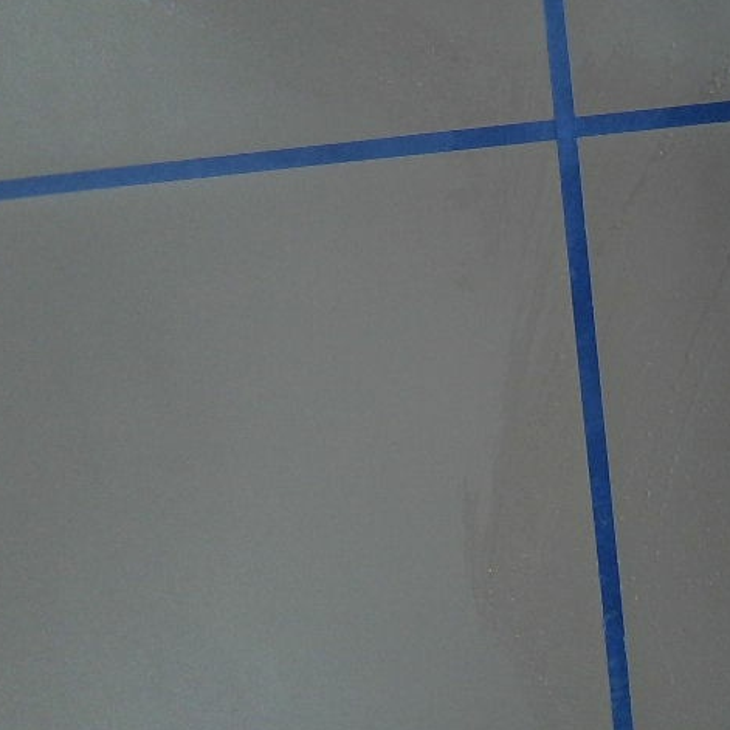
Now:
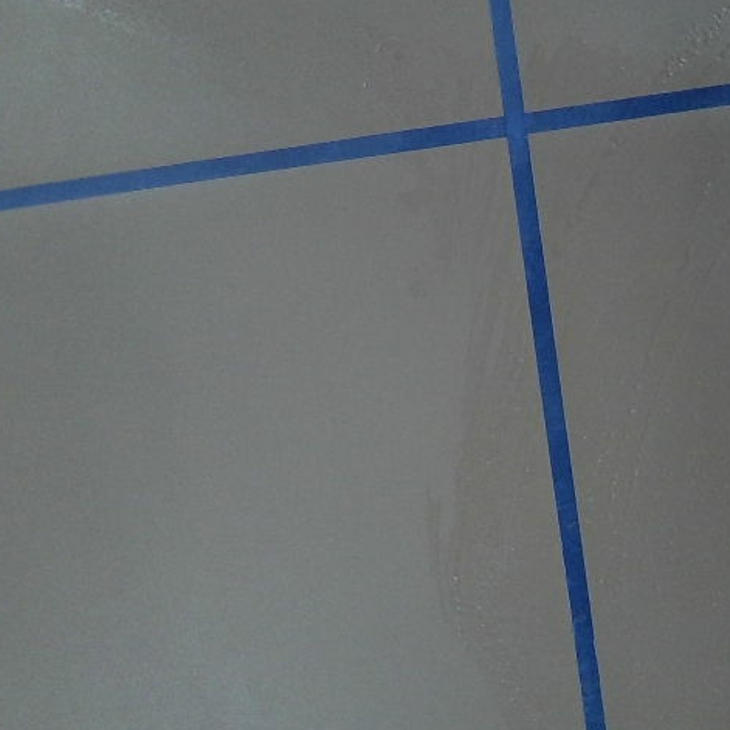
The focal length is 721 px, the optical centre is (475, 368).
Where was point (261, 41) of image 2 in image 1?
[320, 38]
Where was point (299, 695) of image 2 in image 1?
[331, 681]
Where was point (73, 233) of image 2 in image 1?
[129, 218]
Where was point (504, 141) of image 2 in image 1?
[554, 144]
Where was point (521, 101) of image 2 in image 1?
[572, 105]
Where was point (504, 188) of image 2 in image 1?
[552, 189]
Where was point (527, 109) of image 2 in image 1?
[577, 113]
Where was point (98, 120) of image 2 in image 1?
[158, 109]
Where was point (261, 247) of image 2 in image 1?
[312, 238]
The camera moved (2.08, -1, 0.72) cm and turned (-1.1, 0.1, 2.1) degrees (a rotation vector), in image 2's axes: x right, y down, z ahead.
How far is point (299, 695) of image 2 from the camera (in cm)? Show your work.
In image 1: (331, 681)
Lens distortion: small
Corrected for the turn = (331, 681) rotated by (1.1, -0.1, -2.1) degrees = (342, 670)
Parallax in x = 342 - 299 = 43 px
Pixels from centre = 342 - 475 = -133 px
Depth = (focal length * move right - pixels from centre * move ahead) / parallax = (721 * 2.08 - (-133) * 0.72) / 43 = (1499.68 - (-95.76)) / 43 = 1595.44 / 43 = 37.1 cm
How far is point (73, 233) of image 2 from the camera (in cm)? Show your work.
In image 1: (129, 218)
Lens distortion: small
Corrected for the turn = (129, 218) rotated by (1.1, -0.1, -2.1) degrees = (121, 216)
Parallax in x = 121 - 73 = 48 px
Pixels from centre = 121 - 475 = -354 px
Depth = (focal length * move right - pixels from centre * move ahead) / parallax = (721 * 2.08 - (-354) * 0.72) / 48 = (1499.68 - (-254.88)) / 48 = 1754.56 / 48 = 36.6 cm
